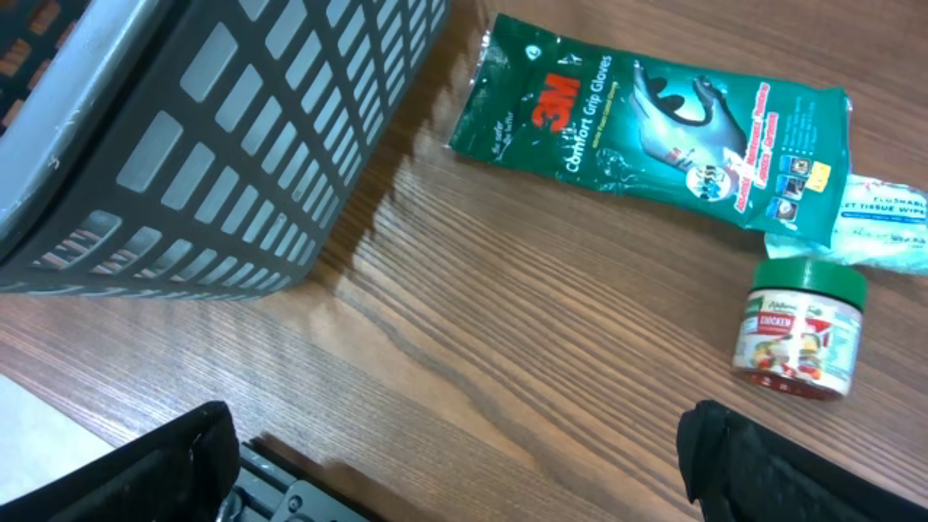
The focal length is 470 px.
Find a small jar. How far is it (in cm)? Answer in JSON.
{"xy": [801, 326], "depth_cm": 30.3}
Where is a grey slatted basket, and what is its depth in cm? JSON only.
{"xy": [218, 131], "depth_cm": 18.1}
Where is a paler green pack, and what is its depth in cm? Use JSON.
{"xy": [877, 225], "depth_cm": 33.9}
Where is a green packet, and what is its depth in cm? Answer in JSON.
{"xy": [637, 123], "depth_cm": 38.1}
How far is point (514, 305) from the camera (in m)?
0.376
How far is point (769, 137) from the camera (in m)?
0.361
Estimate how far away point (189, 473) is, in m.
0.081
